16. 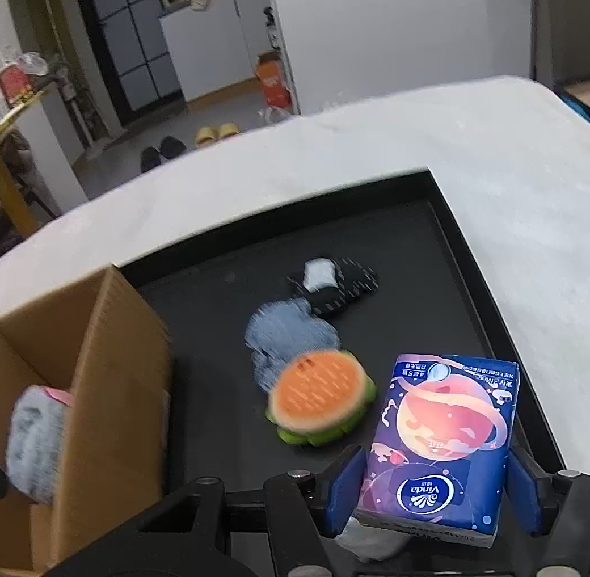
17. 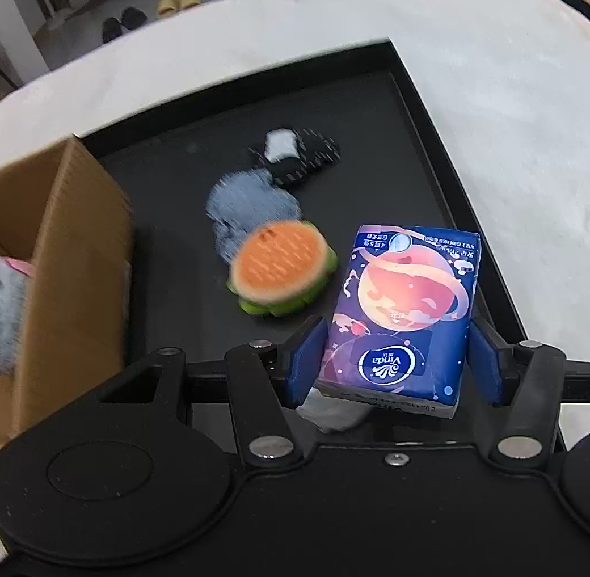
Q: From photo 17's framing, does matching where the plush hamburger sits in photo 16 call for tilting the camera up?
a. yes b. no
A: a
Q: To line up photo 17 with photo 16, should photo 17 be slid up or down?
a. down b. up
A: a
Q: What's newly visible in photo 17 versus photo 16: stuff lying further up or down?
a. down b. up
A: a
